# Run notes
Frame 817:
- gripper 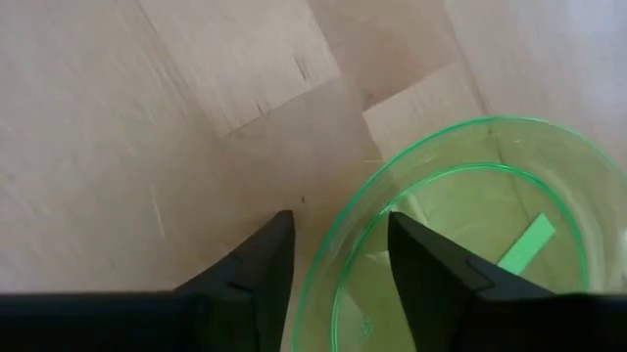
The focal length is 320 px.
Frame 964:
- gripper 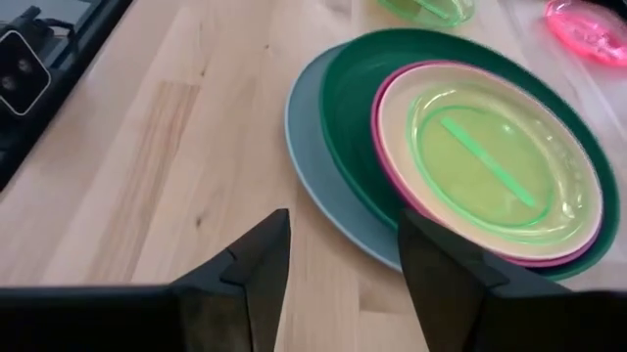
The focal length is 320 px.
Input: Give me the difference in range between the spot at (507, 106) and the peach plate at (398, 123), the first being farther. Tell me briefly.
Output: My estimate is 0.042 meters.
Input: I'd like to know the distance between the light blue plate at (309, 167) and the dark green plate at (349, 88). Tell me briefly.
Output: I'd say 0.091 meters.
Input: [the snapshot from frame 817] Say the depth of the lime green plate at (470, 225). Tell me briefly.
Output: It's about 0.126 meters away.
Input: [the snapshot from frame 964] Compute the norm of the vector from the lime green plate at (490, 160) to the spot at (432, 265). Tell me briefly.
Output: Around 0.220 meters.
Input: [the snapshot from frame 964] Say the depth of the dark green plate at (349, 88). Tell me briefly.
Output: Close to 0.279 meters.
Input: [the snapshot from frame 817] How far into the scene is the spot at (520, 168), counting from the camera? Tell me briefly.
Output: That's 0.129 meters.
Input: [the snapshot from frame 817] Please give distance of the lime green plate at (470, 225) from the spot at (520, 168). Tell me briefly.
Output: It's about 0.032 meters.
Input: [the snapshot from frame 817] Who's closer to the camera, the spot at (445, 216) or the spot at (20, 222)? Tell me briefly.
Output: Closer: the spot at (20, 222)
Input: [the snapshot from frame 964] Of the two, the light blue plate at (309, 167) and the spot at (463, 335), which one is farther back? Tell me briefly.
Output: The light blue plate at (309, 167).
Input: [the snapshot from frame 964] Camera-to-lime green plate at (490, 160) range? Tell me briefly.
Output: Approximately 0.263 meters.
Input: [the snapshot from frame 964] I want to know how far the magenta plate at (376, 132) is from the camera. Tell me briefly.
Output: Depth: 0.235 meters.
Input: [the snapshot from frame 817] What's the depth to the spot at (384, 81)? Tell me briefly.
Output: Estimated at 0.114 meters.
